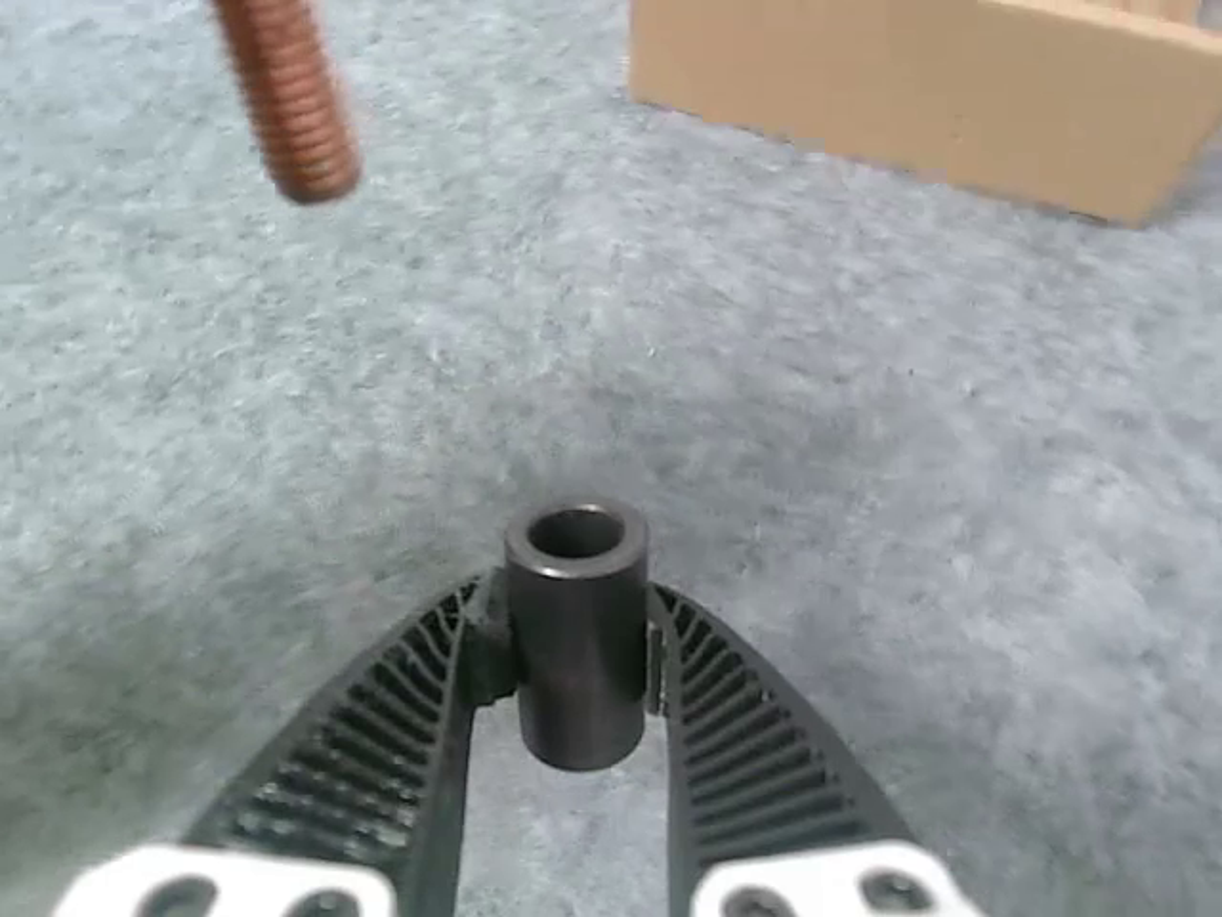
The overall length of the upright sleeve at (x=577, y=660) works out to 4.0 centimeters.
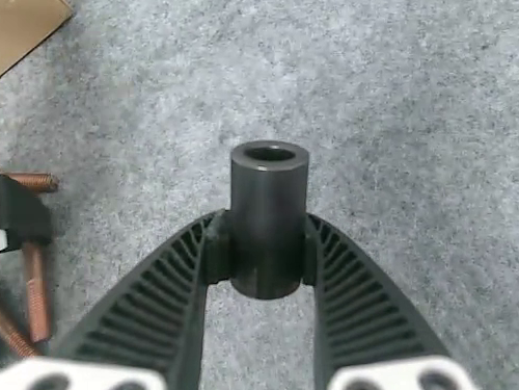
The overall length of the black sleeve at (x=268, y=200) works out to 4.1 centimeters.
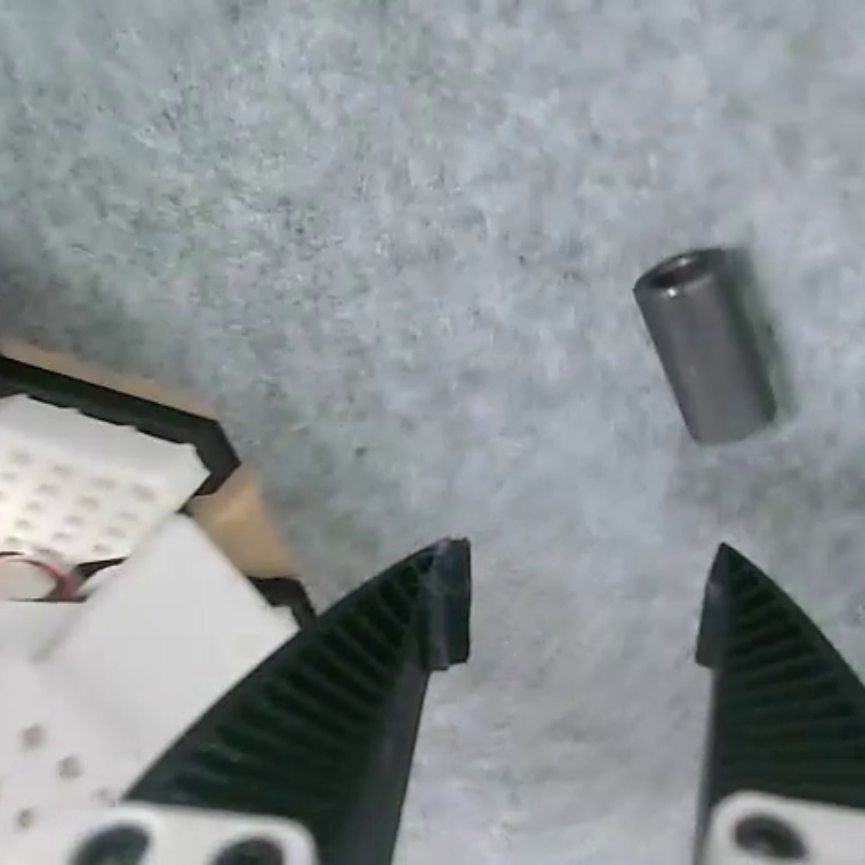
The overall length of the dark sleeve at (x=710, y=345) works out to 3.8 centimeters.
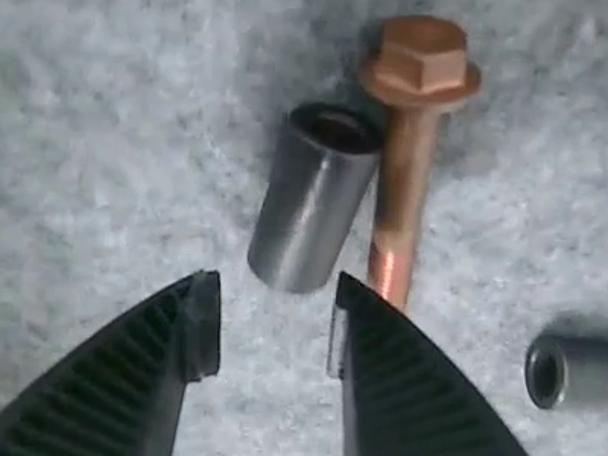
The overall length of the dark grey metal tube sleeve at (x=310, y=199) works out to 3.9 centimeters.
